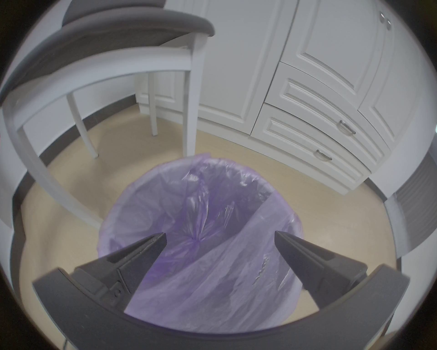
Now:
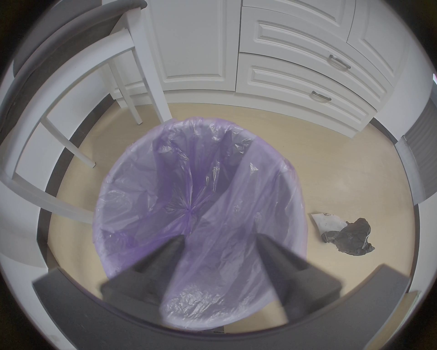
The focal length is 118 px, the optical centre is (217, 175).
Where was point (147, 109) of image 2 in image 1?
[166, 125]
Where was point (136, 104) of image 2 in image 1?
[158, 115]
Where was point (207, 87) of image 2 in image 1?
[227, 124]
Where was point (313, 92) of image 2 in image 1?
[317, 151]
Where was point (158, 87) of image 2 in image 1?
[195, 113]
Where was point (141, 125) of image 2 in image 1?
[155, 137]
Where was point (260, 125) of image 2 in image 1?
[264, 171]
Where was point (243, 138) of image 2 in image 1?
[266, 190]
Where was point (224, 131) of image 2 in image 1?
[251, 179]
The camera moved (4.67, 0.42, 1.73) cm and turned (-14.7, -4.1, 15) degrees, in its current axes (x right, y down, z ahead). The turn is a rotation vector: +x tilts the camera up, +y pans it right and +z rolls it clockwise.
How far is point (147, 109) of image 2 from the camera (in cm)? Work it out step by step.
Same point in image 1: (166, 125)
Lens distortion: too large to triangulate
Estimated depth ≈ 57.9 cm
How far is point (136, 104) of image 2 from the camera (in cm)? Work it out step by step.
Same point in image 1: (158, 115)
Lens distortion: too large to triangulate
Estimated depth ≈ 59.9 cm
